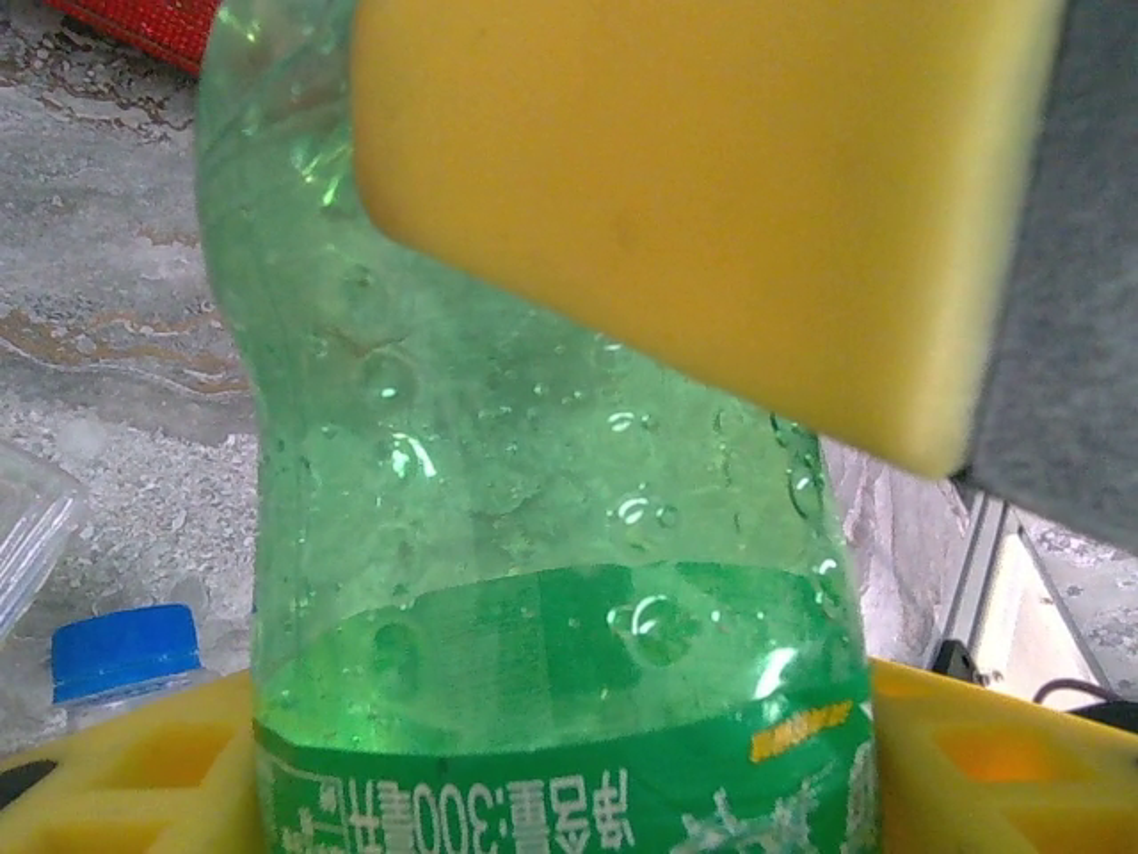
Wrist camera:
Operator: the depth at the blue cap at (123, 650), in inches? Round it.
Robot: 6 in
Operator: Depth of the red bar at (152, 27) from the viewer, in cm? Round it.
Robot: 22 cm
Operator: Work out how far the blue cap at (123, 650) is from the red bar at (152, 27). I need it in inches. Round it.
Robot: 7 in
